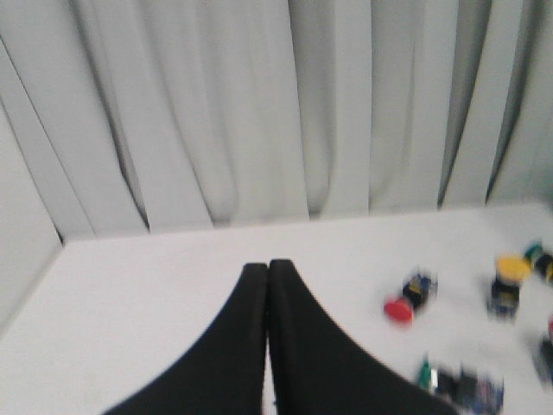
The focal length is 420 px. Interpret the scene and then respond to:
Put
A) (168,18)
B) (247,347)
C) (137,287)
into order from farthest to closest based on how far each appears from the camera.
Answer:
(137,287) > (168,18) > (247,347)

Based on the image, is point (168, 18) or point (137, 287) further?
point (137, 287)

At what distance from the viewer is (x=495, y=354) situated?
0.480 meters

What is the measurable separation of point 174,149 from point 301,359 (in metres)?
0.584

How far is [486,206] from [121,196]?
603 millimetres

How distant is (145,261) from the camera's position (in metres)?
0.658

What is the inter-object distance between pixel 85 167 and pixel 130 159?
0.064m

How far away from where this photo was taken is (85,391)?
472 millimetres

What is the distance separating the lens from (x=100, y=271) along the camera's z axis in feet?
2.111

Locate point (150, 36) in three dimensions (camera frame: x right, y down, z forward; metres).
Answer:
(-0.161, -0.194, 0.544)

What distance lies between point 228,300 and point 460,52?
594mm

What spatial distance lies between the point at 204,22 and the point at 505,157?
1.639 feet

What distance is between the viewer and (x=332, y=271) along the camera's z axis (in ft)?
1.995

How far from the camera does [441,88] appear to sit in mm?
595

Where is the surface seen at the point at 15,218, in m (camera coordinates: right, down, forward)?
(-0.370, 0.042, 0.604)

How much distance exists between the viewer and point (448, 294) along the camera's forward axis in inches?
21.85

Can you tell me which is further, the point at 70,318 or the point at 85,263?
the point at 85,263

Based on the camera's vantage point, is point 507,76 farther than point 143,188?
No

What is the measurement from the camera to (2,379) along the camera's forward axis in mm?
492

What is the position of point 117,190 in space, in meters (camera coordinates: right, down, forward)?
(-0.249, 0.003, 0.666)

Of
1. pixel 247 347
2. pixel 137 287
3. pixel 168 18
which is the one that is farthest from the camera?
pixel 137 287

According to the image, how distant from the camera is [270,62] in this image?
565 millimetres

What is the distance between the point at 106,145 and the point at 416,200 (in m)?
0.495
